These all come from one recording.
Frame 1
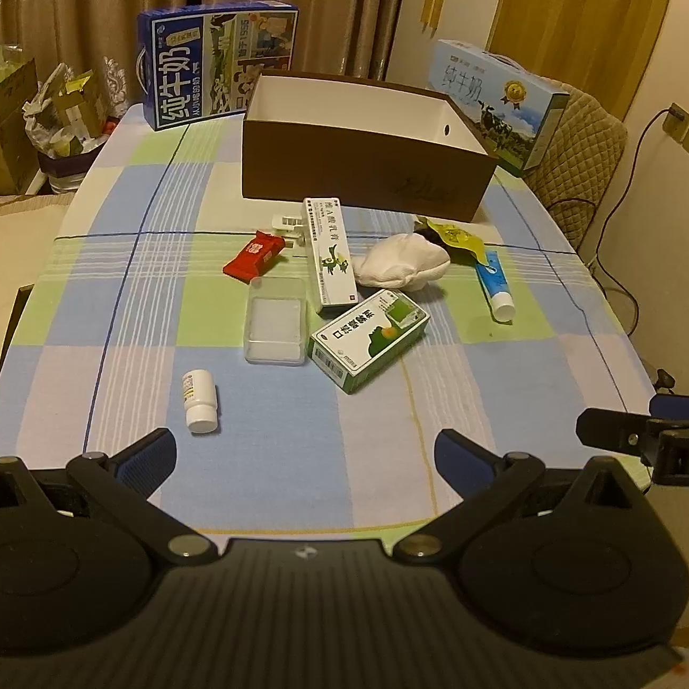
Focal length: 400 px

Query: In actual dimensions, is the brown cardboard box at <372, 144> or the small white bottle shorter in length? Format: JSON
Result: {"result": "small white bottle"}
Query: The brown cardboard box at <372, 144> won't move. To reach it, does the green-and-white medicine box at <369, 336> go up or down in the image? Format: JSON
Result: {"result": "up"}
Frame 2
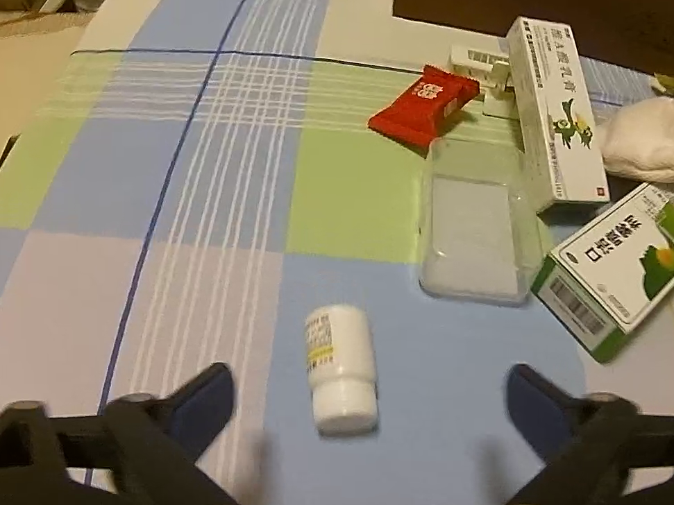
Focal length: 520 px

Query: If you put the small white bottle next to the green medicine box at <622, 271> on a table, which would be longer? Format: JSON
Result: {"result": "green medicine box"}
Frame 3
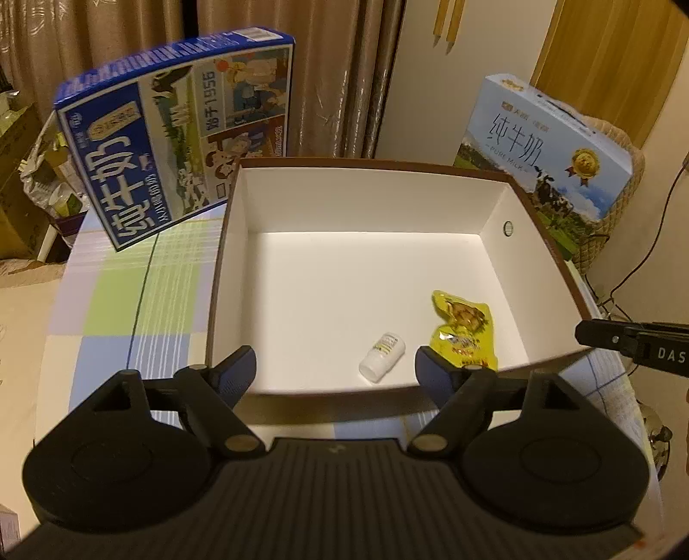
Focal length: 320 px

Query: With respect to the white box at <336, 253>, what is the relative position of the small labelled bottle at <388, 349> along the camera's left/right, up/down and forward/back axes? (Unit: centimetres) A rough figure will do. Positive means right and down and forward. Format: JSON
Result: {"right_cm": 5, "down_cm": 10, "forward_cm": -9}
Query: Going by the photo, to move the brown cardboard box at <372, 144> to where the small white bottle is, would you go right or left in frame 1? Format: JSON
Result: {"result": "left"}
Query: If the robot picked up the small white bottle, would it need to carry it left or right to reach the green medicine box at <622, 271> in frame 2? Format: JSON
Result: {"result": "right"}
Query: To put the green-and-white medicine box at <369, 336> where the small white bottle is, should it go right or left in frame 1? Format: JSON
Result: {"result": "left"}
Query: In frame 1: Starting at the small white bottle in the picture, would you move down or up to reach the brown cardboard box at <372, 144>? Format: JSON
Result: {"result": "up"}
